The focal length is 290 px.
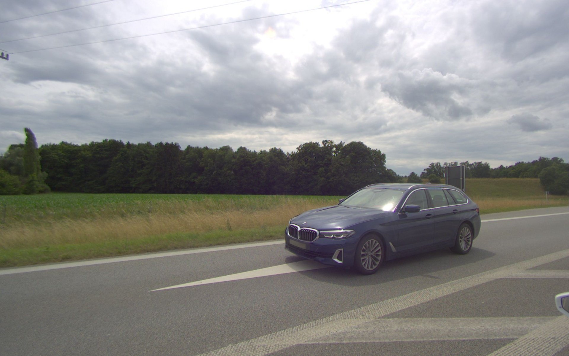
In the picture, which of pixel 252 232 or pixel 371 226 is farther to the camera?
pixel 252 232

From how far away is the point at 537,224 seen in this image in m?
10.8

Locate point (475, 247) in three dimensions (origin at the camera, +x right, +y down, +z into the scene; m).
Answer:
(4.35, 1.50, 6.72)

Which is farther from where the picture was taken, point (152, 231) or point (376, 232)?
point (152, 231)

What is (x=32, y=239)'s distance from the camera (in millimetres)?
8901

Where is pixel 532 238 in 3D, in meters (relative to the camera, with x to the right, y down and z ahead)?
(6.89, 1.56, 8.17)

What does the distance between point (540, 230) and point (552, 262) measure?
4.87 m

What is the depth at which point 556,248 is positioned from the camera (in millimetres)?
6784

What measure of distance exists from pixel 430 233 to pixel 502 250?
80.2 inches

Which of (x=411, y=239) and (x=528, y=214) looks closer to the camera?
(x=411, y=239)

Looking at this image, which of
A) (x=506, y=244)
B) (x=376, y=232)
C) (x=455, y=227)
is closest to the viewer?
(x=376, y=232)

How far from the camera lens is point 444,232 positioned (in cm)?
607

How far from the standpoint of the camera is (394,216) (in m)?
5.41

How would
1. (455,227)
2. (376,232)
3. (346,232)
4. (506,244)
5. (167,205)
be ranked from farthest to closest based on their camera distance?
(167,205)
(506,244)
(455,227)
(346,232)
(376,232)

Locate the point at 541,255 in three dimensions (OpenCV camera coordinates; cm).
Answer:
(522, 149, 597)

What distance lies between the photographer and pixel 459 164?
18296 millimetres

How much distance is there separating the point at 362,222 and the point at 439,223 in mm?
1698

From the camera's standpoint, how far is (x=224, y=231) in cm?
811

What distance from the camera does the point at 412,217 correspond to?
551 centimetres

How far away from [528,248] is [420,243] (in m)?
3.15

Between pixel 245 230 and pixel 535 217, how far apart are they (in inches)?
517

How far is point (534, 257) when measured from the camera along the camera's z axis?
232 inches

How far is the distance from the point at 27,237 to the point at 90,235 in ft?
4.92
